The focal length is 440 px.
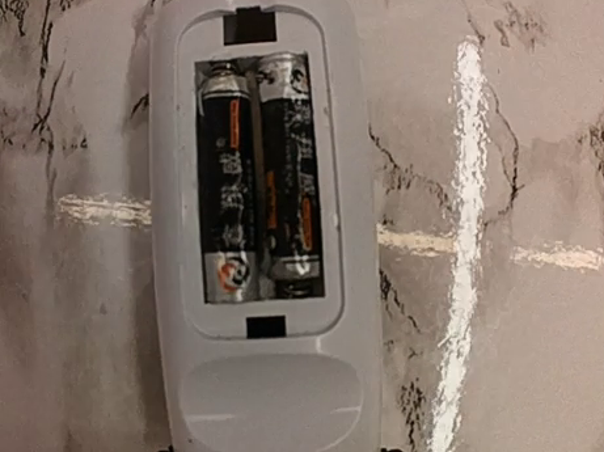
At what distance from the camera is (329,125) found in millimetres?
79

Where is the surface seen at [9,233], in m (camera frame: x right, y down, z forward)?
(-0.075, 0.001, 0.097)

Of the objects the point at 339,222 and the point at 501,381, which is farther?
the point at 501,381

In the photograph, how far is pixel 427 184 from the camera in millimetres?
107

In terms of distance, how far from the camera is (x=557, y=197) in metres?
0.11

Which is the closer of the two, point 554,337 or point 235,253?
point 235,253

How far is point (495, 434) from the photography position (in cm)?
10.5

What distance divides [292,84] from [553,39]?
0.303 ft

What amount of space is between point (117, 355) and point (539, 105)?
0.430 feet

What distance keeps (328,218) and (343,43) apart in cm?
3.5

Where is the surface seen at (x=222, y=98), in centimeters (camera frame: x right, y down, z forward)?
(-1.4, -2.3, 7.8)

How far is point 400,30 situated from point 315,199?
62mm

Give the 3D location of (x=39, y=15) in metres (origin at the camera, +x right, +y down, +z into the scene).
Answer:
(-0.073, -0.061, 0.100)

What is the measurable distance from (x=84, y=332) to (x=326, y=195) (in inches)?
2.68

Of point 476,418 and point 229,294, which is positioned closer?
point 229,294

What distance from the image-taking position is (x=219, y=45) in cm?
7.9

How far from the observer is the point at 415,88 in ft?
0.35

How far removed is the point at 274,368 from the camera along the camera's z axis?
7.4 cm

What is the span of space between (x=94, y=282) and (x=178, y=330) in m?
0.04

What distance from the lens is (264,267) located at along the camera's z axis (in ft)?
0.25

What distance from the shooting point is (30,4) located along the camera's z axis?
0.10m
